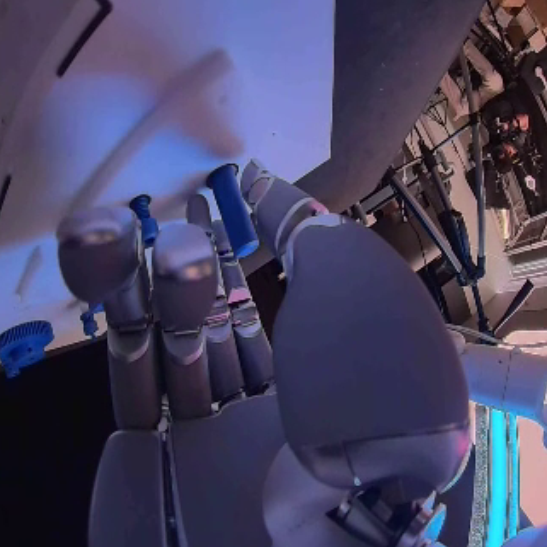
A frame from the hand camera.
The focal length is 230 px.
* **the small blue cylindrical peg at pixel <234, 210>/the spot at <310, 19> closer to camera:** The spot at <310, 19>.
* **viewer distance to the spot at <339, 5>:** 3 inches.
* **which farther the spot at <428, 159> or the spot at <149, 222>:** The spot at <428, 159>.
